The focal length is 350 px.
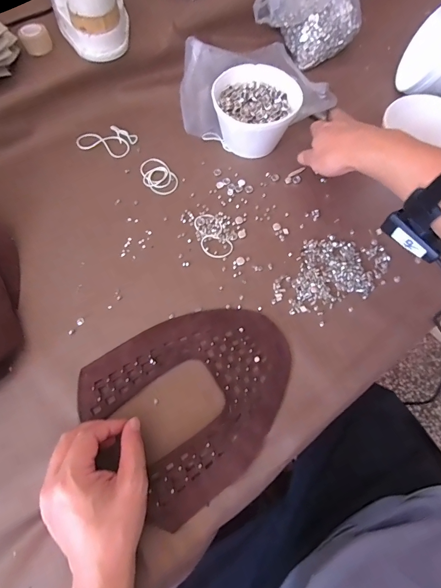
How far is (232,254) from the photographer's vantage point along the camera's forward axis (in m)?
0.479

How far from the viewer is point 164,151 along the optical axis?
0.544 meters

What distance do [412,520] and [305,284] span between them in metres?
0.314

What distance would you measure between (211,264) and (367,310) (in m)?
0.210

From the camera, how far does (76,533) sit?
1.000 ft

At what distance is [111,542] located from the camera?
300 millimetres

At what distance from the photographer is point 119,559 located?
11.89 inches

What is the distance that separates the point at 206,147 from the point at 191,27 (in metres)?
0.214

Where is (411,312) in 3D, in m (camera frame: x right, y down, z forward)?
(0.245, 0.023, 0.454)

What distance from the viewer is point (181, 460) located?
1.214 feet

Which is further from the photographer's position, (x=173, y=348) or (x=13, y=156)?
(x=13, y=156)

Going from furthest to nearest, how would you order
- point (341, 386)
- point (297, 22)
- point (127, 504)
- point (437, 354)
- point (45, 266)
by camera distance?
1. point (437, 354)
2. point (297, 22)
3. point (45, 266)
4. point (341, 386)
5. point (127, 504)

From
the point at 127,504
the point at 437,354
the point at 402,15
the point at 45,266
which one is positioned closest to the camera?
the point at 127,504

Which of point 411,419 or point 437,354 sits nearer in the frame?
point 411,419

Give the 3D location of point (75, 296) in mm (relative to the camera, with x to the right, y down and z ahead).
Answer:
(-184, 3, 448)

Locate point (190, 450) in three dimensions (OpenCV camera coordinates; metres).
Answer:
(-0.032, 0.165, 0.373)

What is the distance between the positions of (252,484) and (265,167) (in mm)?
433

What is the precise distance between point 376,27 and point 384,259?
0.545 metres

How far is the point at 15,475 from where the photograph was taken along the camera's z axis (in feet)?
1.218

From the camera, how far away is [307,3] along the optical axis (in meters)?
0.595

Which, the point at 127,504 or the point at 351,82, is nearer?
the point at 127,504

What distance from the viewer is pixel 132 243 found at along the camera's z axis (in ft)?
1.587

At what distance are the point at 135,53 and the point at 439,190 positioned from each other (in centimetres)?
51.0
